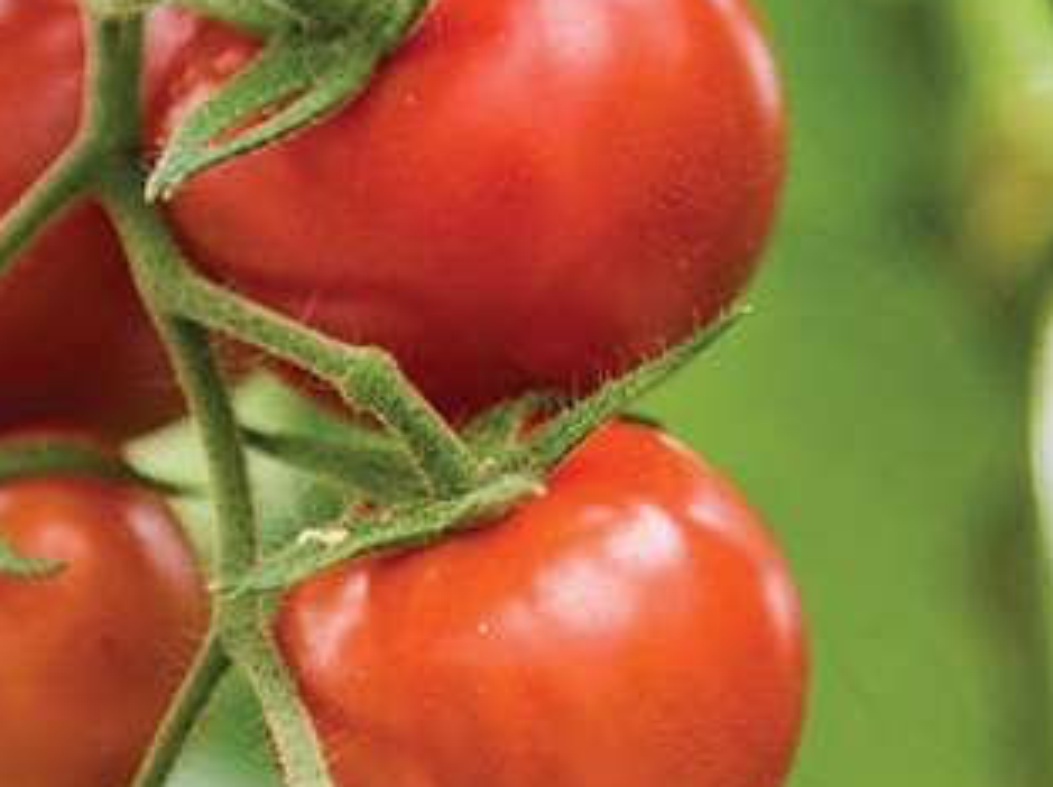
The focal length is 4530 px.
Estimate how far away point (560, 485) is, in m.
0.442
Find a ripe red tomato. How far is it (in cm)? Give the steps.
Position in the image: (519, 153)
Edges: (250, 294), (755, 25)
Span in the image = √((755 - 250)² + (294 - 25)²) = 572 px
Physical span ≈ 5.7 cm
Distance = focal length × physical span / span in the image = 4530 × 5.7 / 572 = 45.1 cm
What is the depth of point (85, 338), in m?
0.496
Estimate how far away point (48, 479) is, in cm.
48.3
